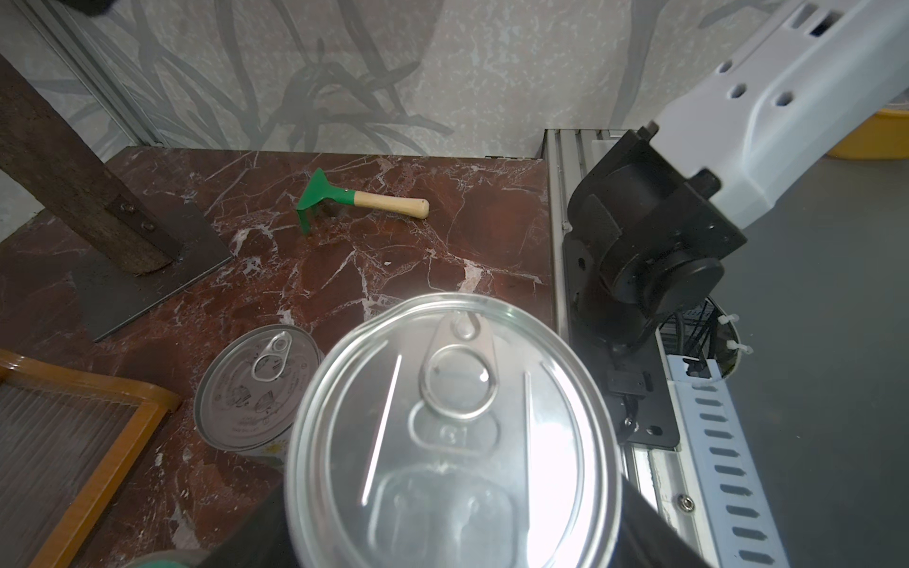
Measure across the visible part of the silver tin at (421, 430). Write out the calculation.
Physical size ≈ 7.4 cm
Endpoints: (293, 430), (612, 430)
Size in pixels = 612 - 293 = 319 px
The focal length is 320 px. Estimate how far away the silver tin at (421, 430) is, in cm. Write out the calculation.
Distance = focal length · physical size / size in pixels = 320 · 7.4 / 319 = 7.4 cm
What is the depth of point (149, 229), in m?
0.343
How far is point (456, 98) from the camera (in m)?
0.483
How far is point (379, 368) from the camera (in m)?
0.083
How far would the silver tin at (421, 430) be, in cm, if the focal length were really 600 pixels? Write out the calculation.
Distance = focal length · physical size / size in pixels = 600 · 7.4 / 319 = 13.9 cm
